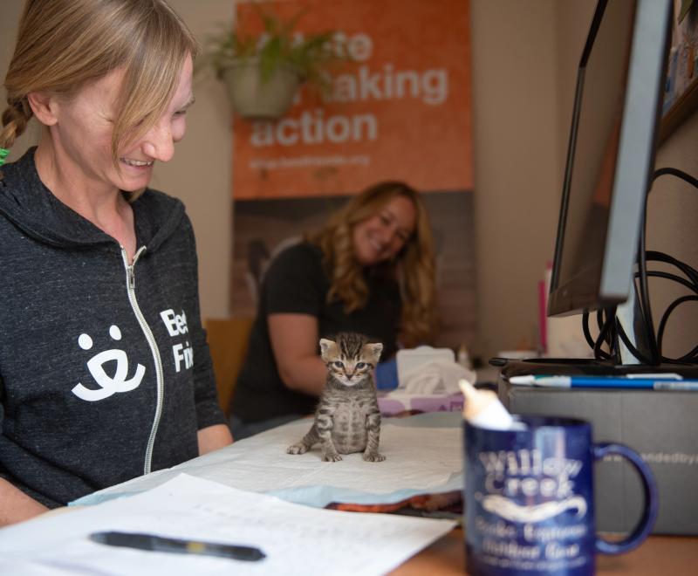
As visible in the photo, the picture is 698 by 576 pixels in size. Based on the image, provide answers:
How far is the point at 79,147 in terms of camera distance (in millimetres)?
1022

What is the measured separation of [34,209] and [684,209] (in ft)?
3.04

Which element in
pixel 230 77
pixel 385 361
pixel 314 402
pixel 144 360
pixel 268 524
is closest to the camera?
pixel 268 524

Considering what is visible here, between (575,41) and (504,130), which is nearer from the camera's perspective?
(575,41)

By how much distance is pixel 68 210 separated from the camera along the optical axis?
1.04 meters

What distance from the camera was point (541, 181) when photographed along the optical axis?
3.09 metres

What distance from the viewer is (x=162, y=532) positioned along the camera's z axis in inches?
20.5

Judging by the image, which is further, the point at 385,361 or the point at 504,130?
the point at 504,130

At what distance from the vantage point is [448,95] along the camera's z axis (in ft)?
10.1

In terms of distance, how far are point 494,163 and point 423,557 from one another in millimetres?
2775

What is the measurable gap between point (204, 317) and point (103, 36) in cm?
246

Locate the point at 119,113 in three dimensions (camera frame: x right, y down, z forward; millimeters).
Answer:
(-316, -241, 973)

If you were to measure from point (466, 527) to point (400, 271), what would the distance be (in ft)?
6.83

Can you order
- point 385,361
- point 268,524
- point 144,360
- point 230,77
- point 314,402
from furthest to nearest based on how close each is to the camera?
point 230,77, point 314,402, point 385,361, point 144,360, point 268,524

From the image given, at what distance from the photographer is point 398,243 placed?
243cm

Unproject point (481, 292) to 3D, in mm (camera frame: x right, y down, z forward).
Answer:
(584, 21, 3117)

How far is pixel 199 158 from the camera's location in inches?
133

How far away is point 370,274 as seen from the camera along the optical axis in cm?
245

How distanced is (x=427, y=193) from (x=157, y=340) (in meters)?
2.09

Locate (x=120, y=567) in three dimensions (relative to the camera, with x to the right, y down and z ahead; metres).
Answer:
(-0.15, 0.18, 0.45)

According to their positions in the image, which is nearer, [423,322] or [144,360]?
[144,360]

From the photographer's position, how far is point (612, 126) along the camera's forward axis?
0.57 m

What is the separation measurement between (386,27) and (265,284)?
59.4 inches
